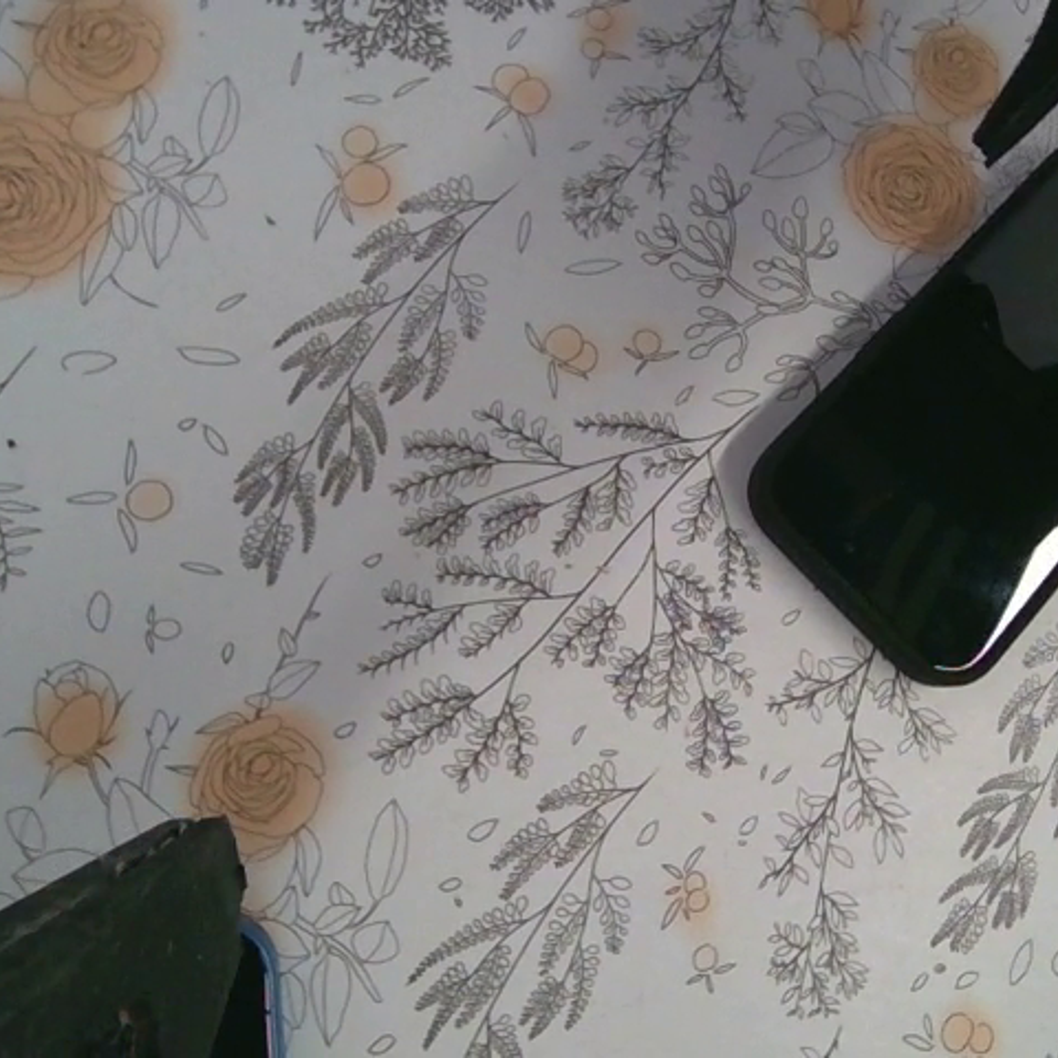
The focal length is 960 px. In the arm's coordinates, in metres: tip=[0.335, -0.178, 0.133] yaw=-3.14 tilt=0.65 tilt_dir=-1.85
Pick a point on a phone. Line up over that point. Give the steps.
Phone: pixel (940, 486)
Going straight down, the gripper lands at: (571, 781)
Error right in the picture ≈ 0.089 m
Error up in the picture ≈ 0.070 m
Picture right, in the arm's axes = (cos(yaw), sin(yaw)) = (cos(-3.14), sin(-3.14)) = (-1.000, -0.002)
Picture up, in the arm's axes = (-sin(yaw), cos(yaw)) = (0.002, -1.000)
Move = error right × picture right + error up × picture up = 0.089 × (-1.000, -0.002) + 0.070 × (0.002, -1.000) = (-0.089, -0.070) m
Target = tip + move = (0.335, -0.178) + (-0.089, -0.070) = (0.246, -0.248) m
Distance to move = √((-0.089)² + (-0.070)²) = 0.113 m
Lined up to begin with (within 0.02 m)? 0.113 ≥ 0.02, so no
